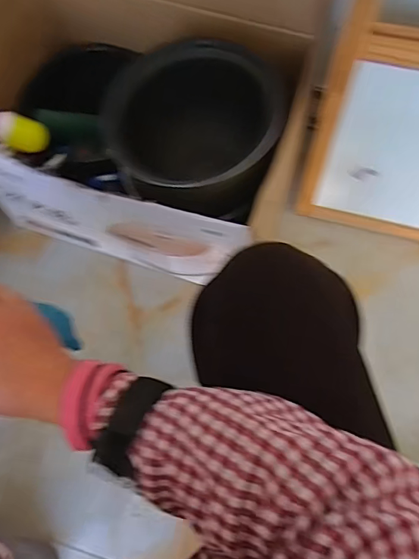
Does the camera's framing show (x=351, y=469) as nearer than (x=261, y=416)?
Yes

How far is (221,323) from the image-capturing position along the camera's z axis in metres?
0.353

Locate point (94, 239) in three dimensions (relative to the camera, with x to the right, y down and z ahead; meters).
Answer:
(-0.192, -0.067, 0.753)

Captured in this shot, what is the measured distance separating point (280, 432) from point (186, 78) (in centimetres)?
53.9

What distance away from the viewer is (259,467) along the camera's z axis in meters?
0.245

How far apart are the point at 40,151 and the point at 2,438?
44.7cm

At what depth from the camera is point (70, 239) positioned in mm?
800

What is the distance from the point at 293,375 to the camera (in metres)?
0.350

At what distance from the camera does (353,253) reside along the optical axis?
82.3 centimetres

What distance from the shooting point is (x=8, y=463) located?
692 millimetres

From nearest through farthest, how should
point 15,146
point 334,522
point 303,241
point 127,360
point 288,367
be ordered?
1. point 334,522
2. point 288,367
3. point 15,146
4. point 127,360
5. point 303,241

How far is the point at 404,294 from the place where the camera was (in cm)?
77.9

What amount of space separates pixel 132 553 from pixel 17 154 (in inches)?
23.73

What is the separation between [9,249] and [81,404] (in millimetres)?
593

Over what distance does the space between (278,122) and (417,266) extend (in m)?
0.385

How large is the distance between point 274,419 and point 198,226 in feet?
1.121

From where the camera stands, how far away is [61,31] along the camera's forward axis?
747mm

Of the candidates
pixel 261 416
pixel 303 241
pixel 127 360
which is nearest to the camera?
pixel 261 416

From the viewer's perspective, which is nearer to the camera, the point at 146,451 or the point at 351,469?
the point at 351,469

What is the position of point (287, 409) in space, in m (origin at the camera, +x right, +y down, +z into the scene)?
(0.050, 0.084, 0.288)

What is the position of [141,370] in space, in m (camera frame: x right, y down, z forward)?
(-0.115, 0.154, 0.751)

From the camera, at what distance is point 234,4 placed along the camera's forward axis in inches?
26.40

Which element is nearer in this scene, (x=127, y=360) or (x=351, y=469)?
(x=351, y=469)
